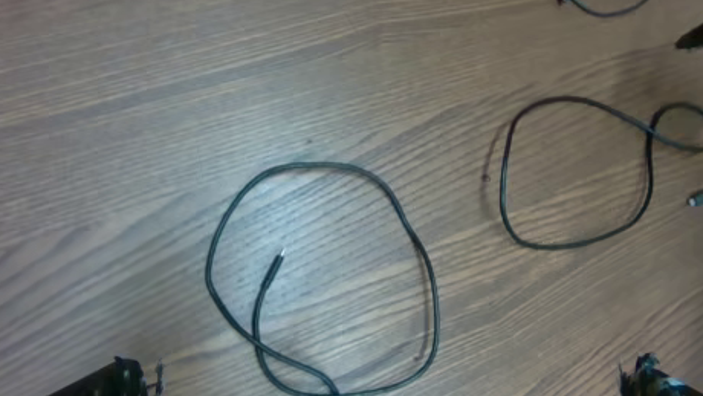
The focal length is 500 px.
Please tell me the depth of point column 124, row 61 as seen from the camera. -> Depth: 43.2cm.
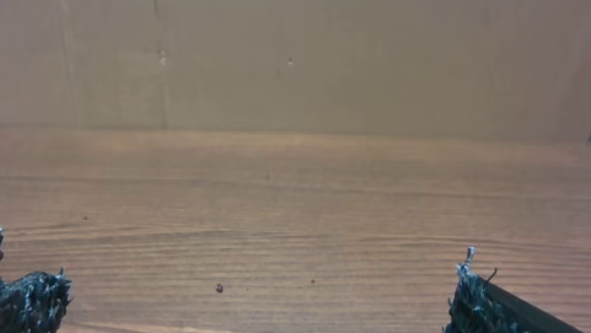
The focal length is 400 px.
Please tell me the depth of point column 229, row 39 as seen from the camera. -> Depth: 56.6cm.
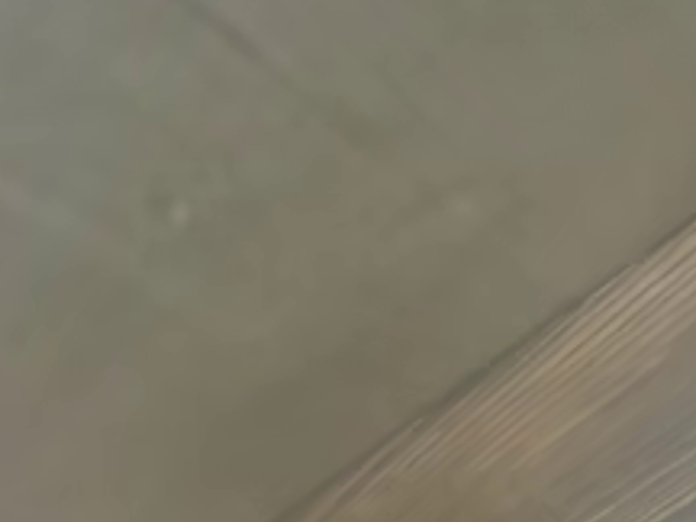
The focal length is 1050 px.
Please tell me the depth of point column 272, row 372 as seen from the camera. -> Depth: 64.2cm.
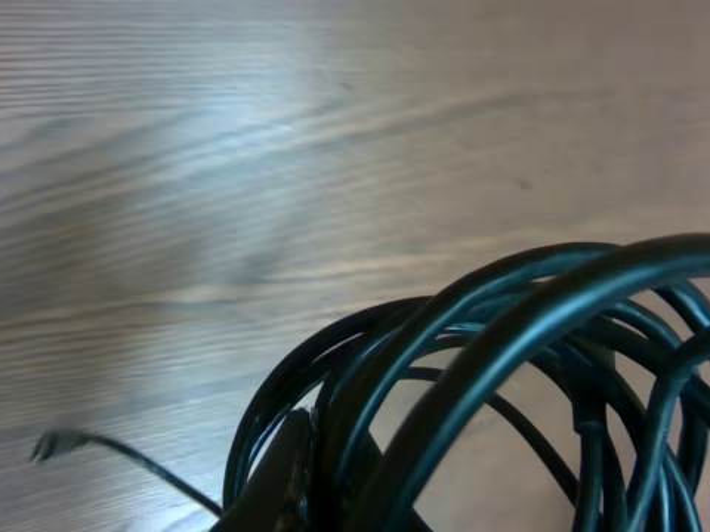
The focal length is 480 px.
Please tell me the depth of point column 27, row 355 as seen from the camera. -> Depth: 30.0cm.
